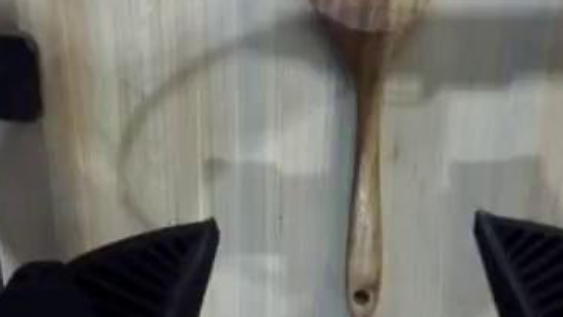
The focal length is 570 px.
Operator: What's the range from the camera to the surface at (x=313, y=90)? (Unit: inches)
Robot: ~12.1 in.
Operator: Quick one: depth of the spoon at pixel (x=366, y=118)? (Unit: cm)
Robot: ~29.8 cm.
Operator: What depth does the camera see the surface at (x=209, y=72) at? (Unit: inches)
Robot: ~12.4 in.
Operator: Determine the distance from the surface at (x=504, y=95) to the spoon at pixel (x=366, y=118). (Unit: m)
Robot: ~0.073 m.
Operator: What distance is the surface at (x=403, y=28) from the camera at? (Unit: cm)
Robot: ~28.0 cm.
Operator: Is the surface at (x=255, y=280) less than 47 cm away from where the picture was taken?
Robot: Yes.
